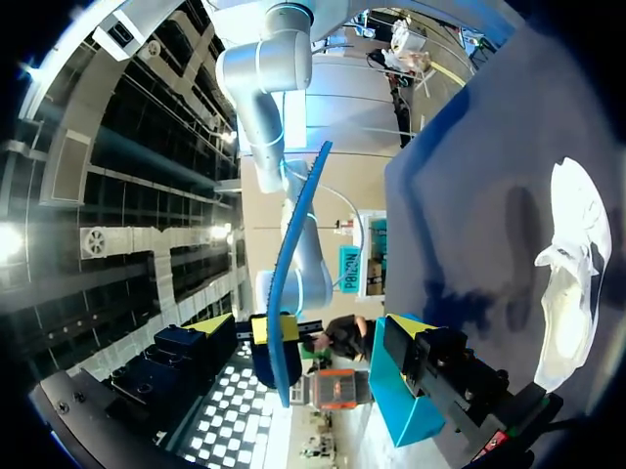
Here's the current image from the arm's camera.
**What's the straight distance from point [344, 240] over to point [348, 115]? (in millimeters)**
Close to 1429 mm.

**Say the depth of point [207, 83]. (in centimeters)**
445 cm, roughly.

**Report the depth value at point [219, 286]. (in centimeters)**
Maybe 705 cm.

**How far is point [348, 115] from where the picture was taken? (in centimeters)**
Roughly 200 cm.

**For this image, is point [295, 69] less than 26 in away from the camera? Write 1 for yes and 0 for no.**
1

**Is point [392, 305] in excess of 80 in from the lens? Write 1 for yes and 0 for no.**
0

